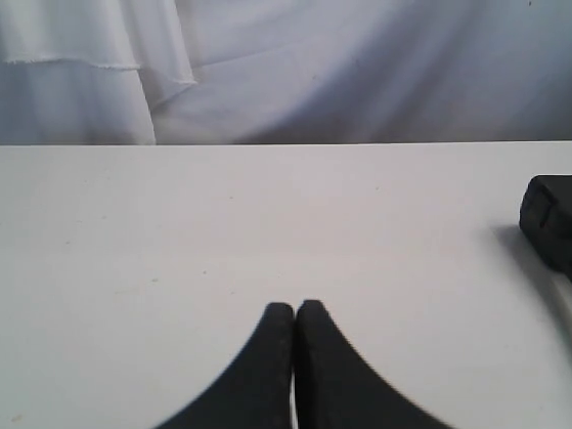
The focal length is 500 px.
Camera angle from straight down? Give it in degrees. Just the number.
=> 59
